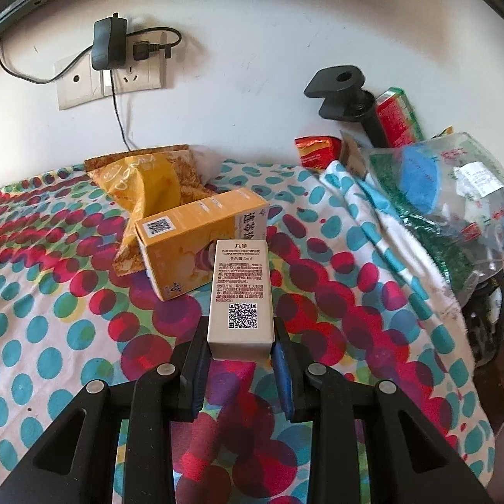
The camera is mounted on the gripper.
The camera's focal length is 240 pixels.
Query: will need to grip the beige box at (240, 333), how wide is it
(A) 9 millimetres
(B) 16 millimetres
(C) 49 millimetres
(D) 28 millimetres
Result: D
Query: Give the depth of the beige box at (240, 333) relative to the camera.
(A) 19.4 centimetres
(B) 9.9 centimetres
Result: B
